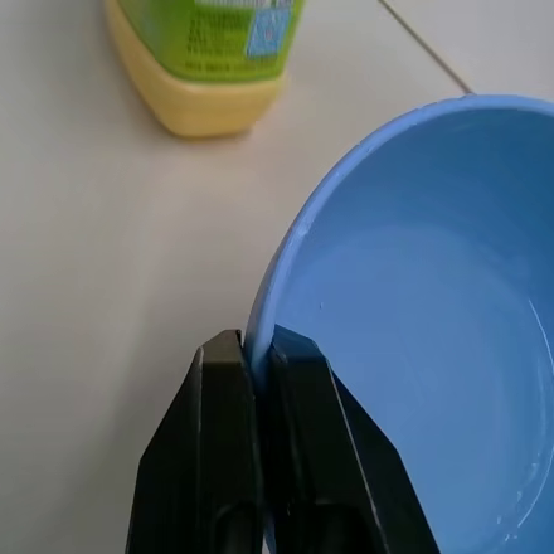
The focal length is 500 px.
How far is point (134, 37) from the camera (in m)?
0.21
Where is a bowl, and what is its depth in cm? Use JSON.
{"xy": [457, 265], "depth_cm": 14.1}
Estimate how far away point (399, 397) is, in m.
0.14
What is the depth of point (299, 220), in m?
0.08
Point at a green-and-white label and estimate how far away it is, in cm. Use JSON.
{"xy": [208, 40], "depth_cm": 19.3}
